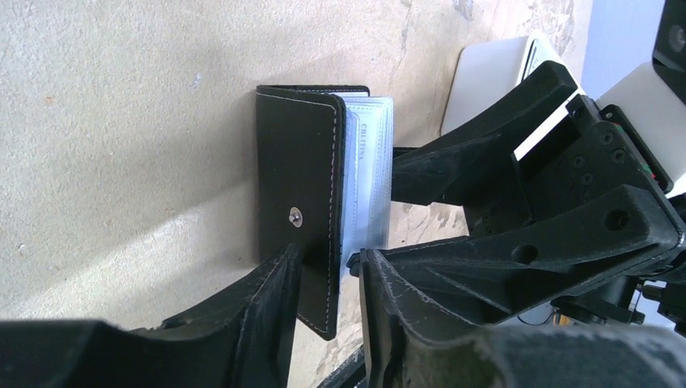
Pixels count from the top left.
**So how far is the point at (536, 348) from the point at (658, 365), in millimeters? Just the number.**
10

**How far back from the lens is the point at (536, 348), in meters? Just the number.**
0.031

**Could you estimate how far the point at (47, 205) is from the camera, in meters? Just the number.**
0.132

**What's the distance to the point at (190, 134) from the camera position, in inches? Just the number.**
6.4

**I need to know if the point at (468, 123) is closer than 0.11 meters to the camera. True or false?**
false

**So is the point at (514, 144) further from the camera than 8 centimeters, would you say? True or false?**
true

